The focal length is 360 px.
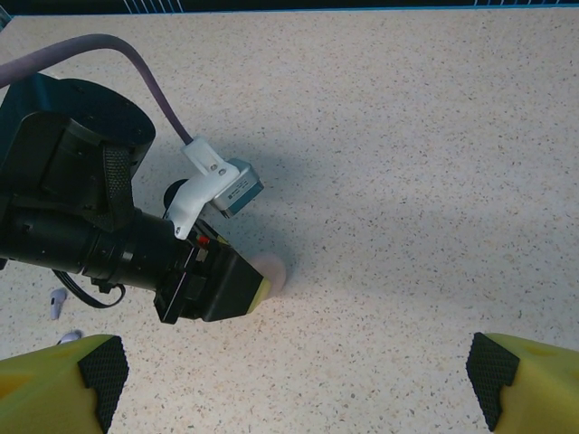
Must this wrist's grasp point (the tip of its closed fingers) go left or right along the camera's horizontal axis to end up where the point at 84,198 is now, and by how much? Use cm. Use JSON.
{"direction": "left", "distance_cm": 12.2}

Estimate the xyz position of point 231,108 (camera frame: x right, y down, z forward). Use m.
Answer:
(-0.084, -0.159, 0.499)

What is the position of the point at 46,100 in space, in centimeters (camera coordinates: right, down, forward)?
(-12.5, -6.1, 18.0)

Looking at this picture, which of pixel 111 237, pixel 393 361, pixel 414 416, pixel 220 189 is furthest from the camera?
pixel 393 361

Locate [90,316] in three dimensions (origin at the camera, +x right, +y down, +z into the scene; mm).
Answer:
(-219, 104, 382)

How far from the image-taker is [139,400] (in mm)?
333

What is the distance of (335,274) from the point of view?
0.363 meters

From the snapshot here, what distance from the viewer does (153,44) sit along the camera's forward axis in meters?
0.600

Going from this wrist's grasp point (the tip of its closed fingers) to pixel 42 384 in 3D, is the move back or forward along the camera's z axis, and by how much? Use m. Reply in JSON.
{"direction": "back", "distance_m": 0.028}

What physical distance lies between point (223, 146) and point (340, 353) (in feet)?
0.972

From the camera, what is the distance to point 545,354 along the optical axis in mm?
75

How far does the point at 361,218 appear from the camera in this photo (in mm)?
389

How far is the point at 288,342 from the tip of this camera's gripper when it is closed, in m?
0.259

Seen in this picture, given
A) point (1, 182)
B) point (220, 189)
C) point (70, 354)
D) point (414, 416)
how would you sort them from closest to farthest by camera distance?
point (70, 354) < point (1, 182) < point (220, 189) < point (414, 416)

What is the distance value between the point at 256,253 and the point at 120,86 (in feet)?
1.259

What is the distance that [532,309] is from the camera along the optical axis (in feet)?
1.049

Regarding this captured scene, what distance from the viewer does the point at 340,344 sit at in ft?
1.087

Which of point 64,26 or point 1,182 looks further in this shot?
point 64,26

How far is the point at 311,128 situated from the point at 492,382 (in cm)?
40.8

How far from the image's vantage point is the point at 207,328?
0.357m

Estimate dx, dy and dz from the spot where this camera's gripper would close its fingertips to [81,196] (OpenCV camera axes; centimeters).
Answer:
(-12.3, -4.9, 11.1)

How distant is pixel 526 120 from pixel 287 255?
1.065 ft

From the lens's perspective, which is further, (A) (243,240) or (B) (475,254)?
(A) (243,240)

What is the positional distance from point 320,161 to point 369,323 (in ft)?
0.653

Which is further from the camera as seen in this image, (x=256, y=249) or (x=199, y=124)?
(x=199, y=124)

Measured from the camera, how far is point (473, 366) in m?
0.092
